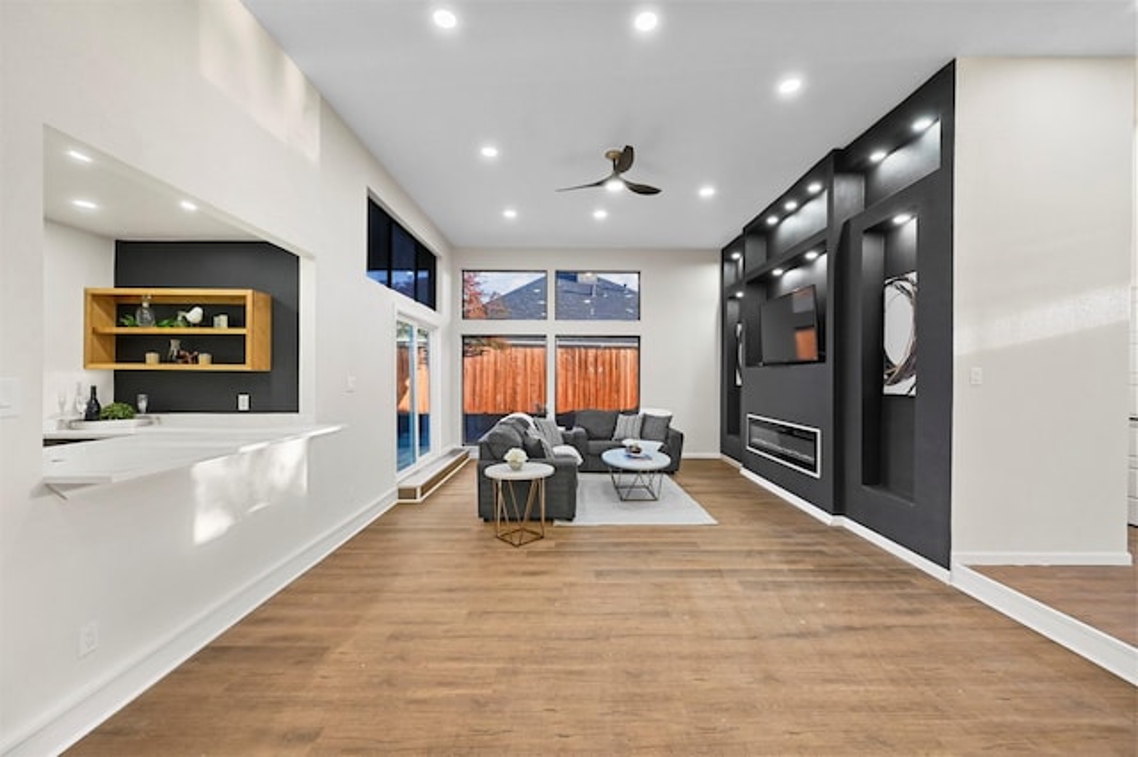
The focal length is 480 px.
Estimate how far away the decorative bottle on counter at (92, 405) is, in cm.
326.2
